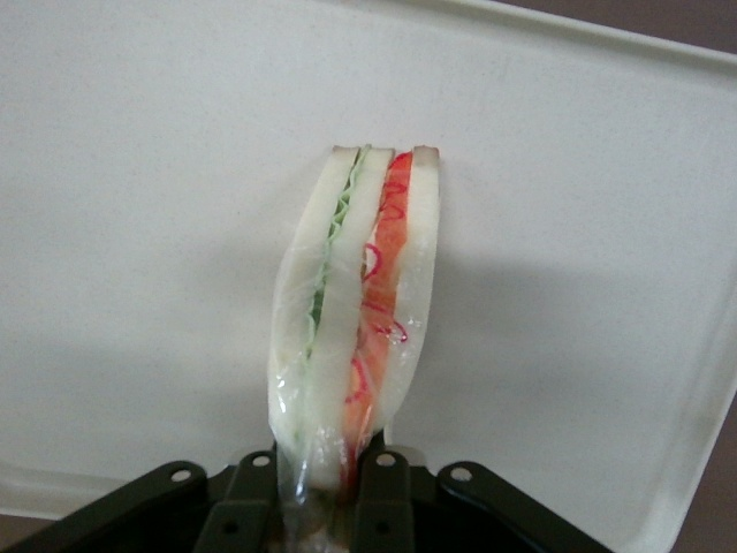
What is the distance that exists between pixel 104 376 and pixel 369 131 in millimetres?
171

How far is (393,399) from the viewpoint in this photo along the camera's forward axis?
0.407ft

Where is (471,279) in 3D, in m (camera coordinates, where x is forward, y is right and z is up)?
(0.208, 0.046, 0.001)

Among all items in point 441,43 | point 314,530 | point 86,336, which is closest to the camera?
point 314,530

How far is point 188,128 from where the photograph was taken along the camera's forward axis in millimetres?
189

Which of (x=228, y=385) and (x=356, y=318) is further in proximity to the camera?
(x=228, y=385)

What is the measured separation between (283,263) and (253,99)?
87 millimetres

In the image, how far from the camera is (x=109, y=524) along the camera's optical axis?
0.093 m

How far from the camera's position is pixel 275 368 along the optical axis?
0.399 feet

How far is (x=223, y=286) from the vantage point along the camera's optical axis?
206mm

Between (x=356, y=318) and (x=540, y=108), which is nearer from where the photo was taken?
(x=356, y=318)

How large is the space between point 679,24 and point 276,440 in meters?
0.223

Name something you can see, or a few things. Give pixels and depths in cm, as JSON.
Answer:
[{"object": "tray floor", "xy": [139, 229], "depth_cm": 19.9}, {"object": "sandwich", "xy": [358, 310], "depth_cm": 12.7}]

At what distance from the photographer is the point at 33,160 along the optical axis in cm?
19.1

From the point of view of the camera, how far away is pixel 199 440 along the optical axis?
0.739 ft

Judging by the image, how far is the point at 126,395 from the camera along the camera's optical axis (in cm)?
21.8

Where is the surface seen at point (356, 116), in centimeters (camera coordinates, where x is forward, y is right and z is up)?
(19.0, -0.7, 7.0)

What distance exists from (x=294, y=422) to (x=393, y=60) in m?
0.149
